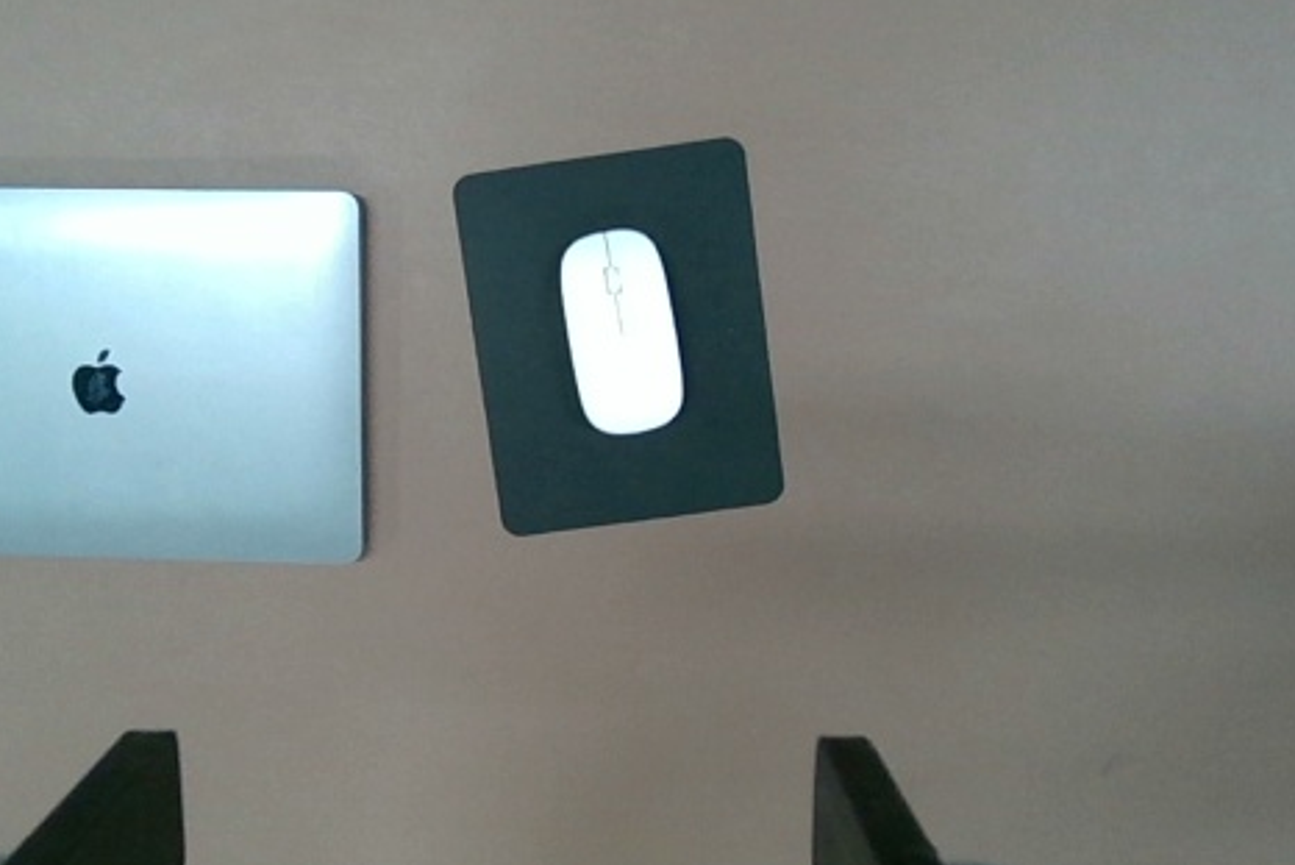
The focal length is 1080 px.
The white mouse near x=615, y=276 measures 0.060m across.
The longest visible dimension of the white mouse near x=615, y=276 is 0.114m.
